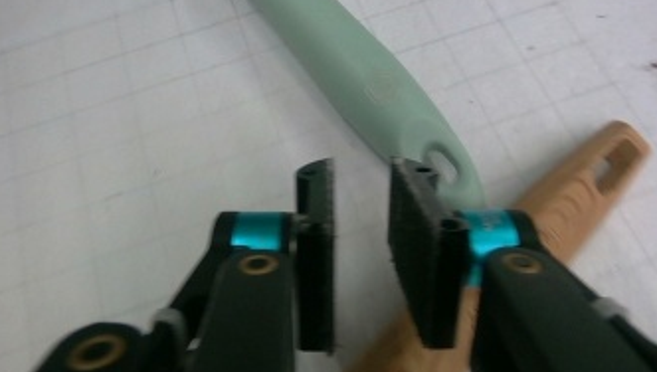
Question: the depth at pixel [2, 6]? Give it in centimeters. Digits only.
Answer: 18.0

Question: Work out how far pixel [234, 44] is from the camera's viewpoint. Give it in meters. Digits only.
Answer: 0.167

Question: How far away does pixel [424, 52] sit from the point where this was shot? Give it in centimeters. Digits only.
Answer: 16.3

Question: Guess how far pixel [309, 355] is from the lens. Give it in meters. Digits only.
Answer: 0.129

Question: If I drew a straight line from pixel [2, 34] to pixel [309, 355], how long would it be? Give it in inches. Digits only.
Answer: 7.1

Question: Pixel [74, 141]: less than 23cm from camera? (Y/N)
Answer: Y

